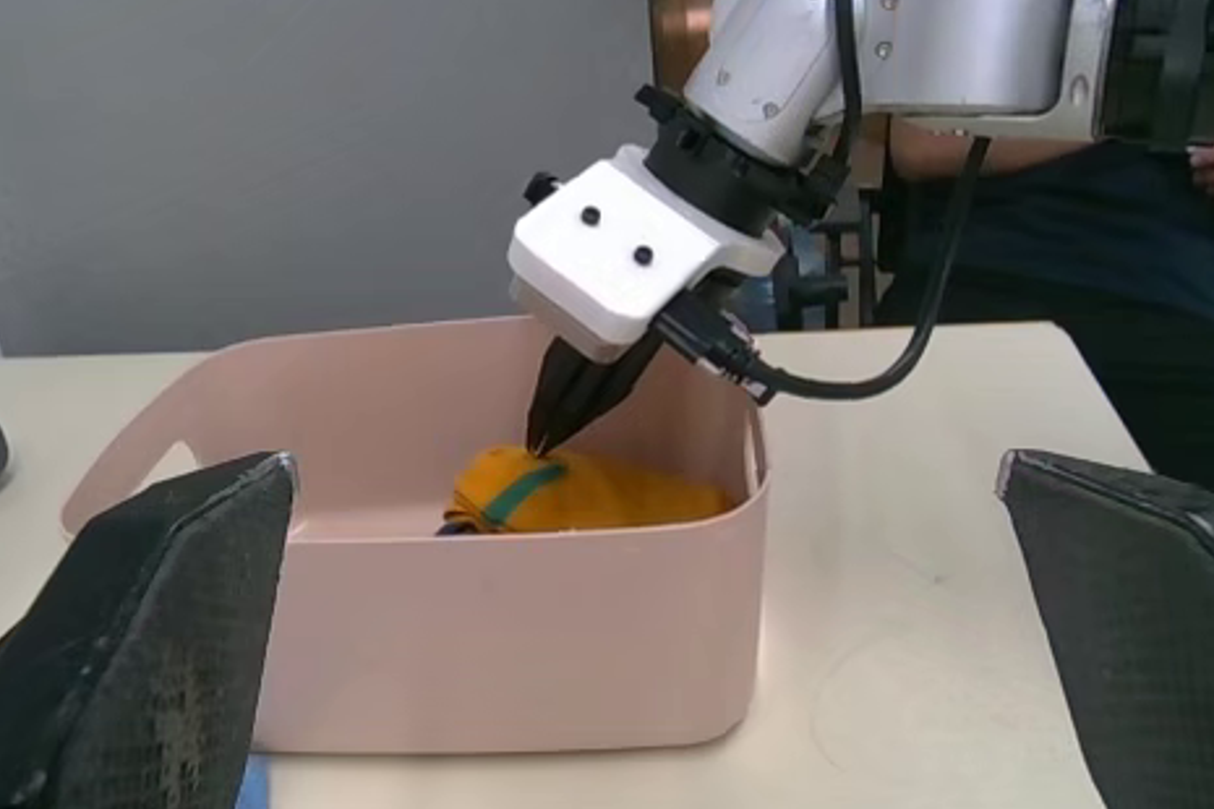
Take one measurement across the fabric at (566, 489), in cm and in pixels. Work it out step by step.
Actual span: about 10.4 cm
Edges: (455, 489), (716, 489)
Span in the image = 716 - 455 = 261 px
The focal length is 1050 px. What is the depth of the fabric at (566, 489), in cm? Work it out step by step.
Depth = focal length * actual span / span in the image = 1050 * 10.4 / 261 = 41.8 cm
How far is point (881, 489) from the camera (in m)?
0.467
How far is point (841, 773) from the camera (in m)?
0.328
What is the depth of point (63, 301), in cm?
83.6
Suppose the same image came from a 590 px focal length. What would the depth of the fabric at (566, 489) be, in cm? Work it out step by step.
Depth = focal length * actual span / span in the image = 590 * 10.4 / 261 = 23.5 cm
